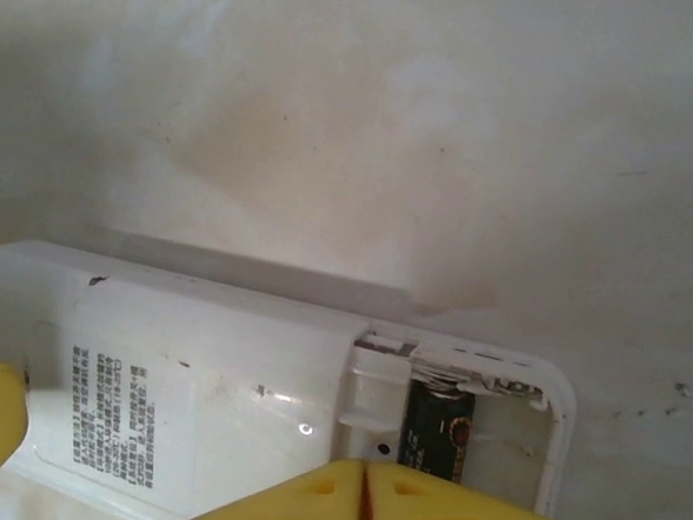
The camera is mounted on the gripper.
* **the spot at pixel (x=481, y=108) depth value:** 89 millimeters
* **Euclidean distance the spot at pixel (x=144, y=213) to the spot at pixel (x=283, y=294):** 38 millimeters
* **camera-to-spot at pixel (x=298, y=291) distance:** 107 millimeters
* **the spot at pixel (x=298, y=291) distance from the spot at pixel (x=220, y=308):** 16 millimeters
* **true distance the spot at pixel (x=481, y=108) to the spot at pixel (x=192, y=335):** 63 millimeters
* **lens-to-spot at pixel (x=93, y=228) distance:** 127 millimeters
